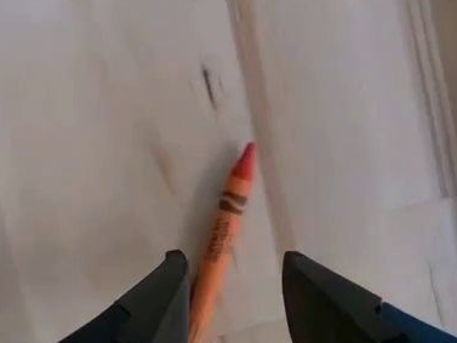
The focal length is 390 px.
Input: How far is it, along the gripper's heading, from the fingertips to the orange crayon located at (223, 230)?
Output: 22mm or so.
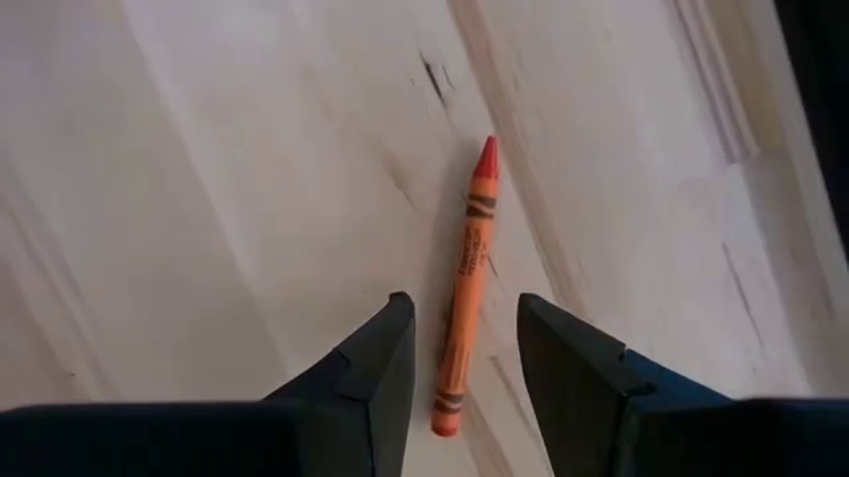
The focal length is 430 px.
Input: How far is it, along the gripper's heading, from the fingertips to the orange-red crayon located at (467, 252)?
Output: 21mm or so.
